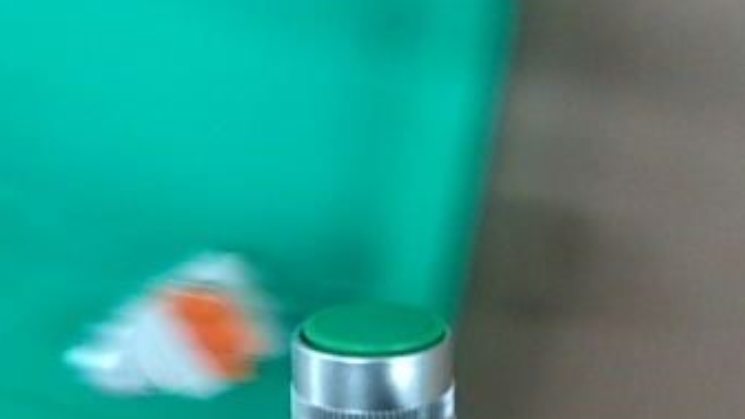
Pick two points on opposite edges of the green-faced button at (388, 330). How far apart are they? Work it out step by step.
Physical span: about 2.6 cm
Opposite edges: (302, 330), (446, 330)
Span in the image = 446 - 302 = 144 px
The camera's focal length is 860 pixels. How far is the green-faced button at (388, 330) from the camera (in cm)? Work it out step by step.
Depth = focal length * physical span / span in the image = 860 * 2.6 / 144 = 15.5 cm
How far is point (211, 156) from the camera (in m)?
0.284
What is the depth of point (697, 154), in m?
0.257
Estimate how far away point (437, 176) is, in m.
0.245
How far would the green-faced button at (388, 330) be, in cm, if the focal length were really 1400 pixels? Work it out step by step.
Depth = focal length * physical span / span in the image = 1400 * 2.6 / 144 = 25.3 cm
